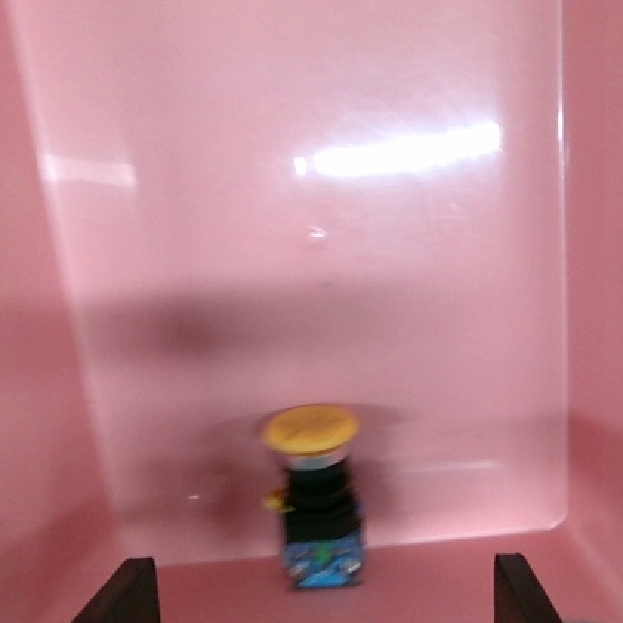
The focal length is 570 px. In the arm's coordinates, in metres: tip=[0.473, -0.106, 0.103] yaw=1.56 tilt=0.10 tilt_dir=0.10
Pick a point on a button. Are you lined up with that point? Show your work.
Button: pixel (318, 515)
Where the gripper would land: (334, 463)
Error right in the picture ≈ -0.008 m
Error up in the picture ≈ -0.025 m
Picture right, in the arm's axes = (cos(yaw), sin(yaw)) = (cos(1.56), sin(1.56)) = (0.011, 1.000)
Picture up, in the arm's axes = (-sin(yaw), cos(yaw)) = (-1.000, 0.011)
Move = error right × picture right + error up × picture up = -0.008 × (0.011, 1.000) + (-0.025) × (-1.000, 0.011) = (0.025, -0.008) m
New position = tip + move = (0.473, -0.106) + (0.025, -0.008) = (0.498, -0.114) m
Distance to move = √(0.025² + (-0.008)²) = 0.026 m
Lined up (within 0.02 m)? 0.026 ≥ 0.02, so no
